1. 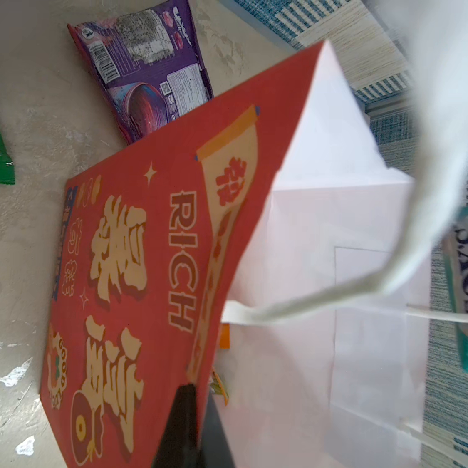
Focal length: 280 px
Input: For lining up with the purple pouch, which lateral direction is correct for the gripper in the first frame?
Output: left
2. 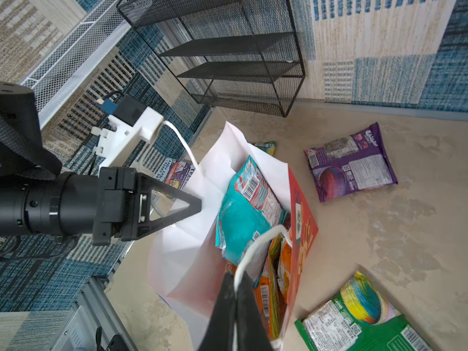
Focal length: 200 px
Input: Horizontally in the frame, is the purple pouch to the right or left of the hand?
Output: right
